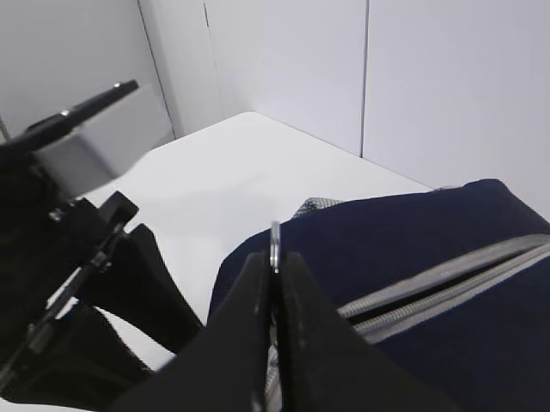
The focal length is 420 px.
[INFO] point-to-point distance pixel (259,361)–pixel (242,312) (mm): 17
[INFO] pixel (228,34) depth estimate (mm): 832
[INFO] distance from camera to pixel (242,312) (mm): 85
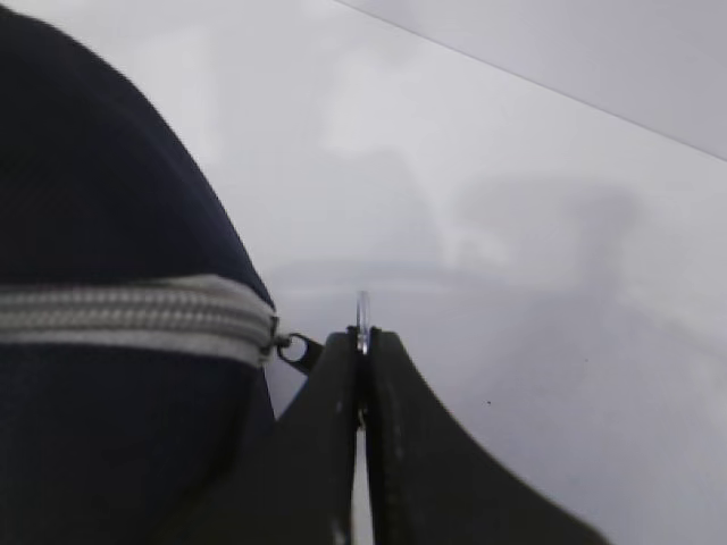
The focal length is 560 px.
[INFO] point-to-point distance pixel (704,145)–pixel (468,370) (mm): 207
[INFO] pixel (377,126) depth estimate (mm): 362
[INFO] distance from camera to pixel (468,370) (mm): 258
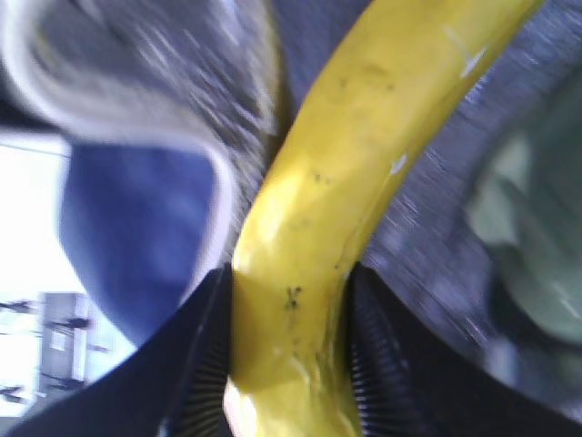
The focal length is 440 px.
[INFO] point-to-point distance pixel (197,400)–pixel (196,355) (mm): 7
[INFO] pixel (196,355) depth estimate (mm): 78
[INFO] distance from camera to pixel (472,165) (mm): 287
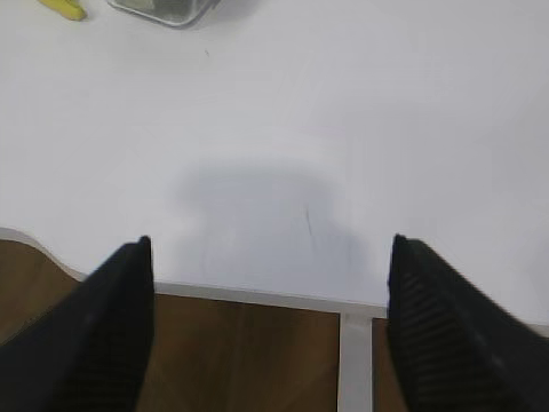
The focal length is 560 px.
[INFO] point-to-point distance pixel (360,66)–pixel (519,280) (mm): 198
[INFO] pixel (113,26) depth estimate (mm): 447
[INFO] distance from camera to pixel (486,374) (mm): 76
